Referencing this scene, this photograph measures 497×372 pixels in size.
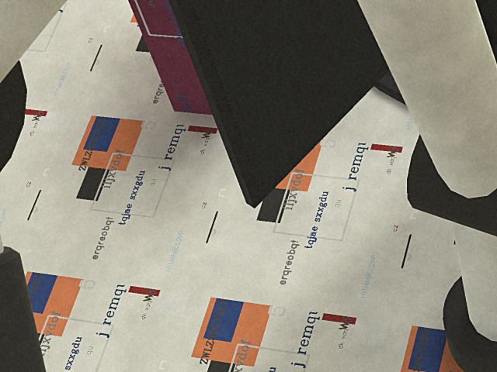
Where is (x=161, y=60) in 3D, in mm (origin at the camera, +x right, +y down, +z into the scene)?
(-69, -99, 1160)

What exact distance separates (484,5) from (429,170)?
321 millimetres

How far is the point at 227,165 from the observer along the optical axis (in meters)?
1.172

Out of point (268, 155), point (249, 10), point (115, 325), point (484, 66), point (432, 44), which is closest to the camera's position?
point (432, 44)

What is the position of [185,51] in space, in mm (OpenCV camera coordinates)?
(-49, -105, 1140)

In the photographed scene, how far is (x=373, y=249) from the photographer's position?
1096 millimetres

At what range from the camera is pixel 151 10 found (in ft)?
3.636

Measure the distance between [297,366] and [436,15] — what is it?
438 mm

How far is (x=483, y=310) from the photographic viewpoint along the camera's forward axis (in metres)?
0.964

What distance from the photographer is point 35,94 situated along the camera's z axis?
49.65 inches

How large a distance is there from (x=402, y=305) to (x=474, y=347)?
8.5 centimetres

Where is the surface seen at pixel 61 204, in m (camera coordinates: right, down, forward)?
(-0.151, 0.015, 1.185)

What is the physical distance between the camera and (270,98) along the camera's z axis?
95.2cm

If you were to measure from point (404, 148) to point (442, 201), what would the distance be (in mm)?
285

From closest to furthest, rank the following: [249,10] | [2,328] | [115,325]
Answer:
[2,328] → [249,10] → [115,325]

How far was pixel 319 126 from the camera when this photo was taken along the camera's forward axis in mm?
1013

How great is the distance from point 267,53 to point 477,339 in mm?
247

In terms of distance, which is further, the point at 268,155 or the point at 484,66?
the point at 268,155

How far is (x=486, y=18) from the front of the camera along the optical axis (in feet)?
3.779

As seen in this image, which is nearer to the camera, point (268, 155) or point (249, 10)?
point (249, 10)

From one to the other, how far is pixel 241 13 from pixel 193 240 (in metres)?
0.294

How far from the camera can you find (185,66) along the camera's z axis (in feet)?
3.796

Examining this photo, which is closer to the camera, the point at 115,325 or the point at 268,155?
the point at 268,155
